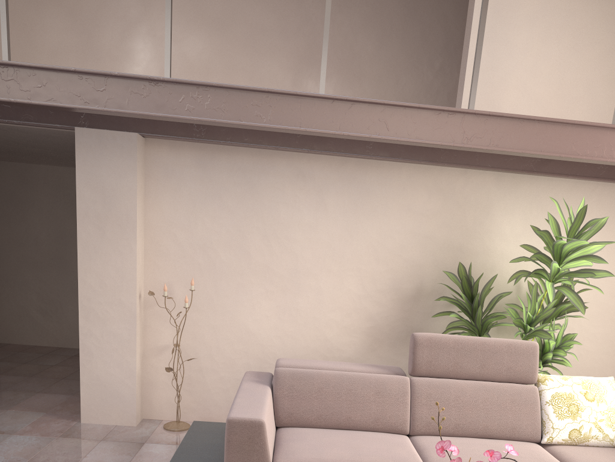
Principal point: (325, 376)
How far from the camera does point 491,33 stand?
149 inches

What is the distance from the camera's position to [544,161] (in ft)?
12.8

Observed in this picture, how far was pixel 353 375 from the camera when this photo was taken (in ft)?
10.5

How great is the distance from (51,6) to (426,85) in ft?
11.9

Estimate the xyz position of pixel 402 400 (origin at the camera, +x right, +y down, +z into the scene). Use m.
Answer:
(0.45, 0.14, 3.17)

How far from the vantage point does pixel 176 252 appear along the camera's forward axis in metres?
3.93

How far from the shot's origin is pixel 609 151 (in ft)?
10.6

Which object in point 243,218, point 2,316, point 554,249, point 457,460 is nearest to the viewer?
point 457,460

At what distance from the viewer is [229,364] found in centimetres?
414

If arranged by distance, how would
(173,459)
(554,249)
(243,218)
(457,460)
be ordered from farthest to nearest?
1. (243,218)
2. (554,249)
3. (173,459)
4. (457,460)

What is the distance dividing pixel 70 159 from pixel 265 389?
378 cm

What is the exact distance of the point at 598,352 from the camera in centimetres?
427

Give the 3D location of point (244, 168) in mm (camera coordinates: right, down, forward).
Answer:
(-575, -1458, 3824)

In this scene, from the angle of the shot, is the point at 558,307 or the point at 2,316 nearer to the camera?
the point at 558,307

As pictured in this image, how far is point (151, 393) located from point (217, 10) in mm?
3762

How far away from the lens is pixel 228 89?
120 inches

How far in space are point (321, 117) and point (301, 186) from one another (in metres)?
0.78

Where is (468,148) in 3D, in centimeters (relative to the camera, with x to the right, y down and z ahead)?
(84, -134, 320)

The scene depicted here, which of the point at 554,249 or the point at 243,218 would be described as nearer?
the point at 554,249

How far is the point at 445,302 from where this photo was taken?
13.5 ft

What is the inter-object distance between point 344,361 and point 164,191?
1775 millimetres

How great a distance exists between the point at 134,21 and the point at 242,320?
337 centimetres

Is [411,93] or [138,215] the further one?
[411,93]
